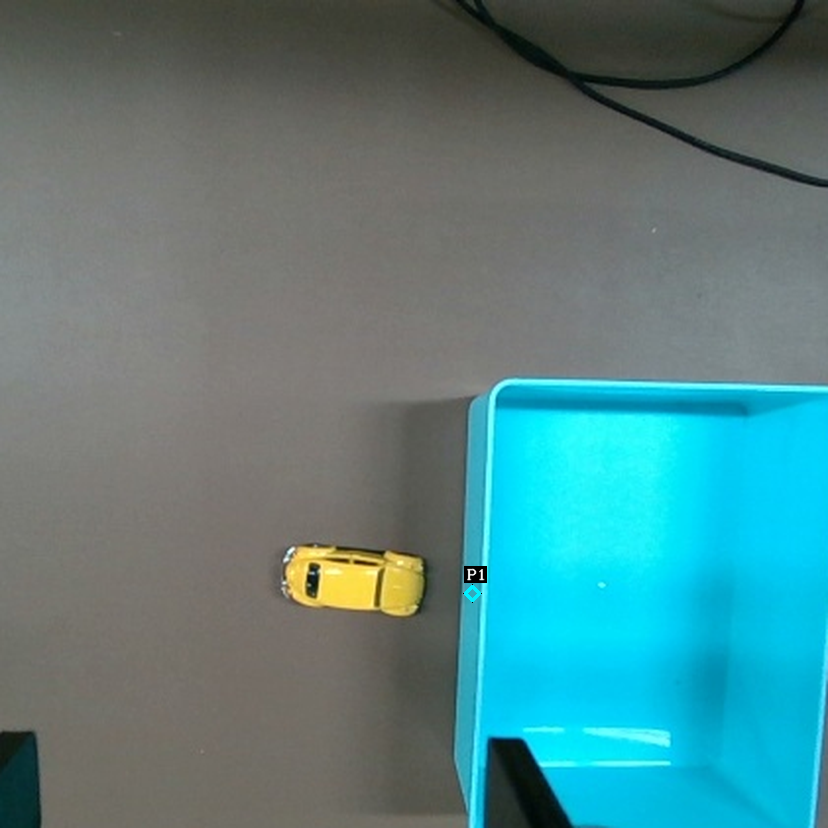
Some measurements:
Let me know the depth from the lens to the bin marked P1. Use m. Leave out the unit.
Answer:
0.533
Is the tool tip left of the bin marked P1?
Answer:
yes
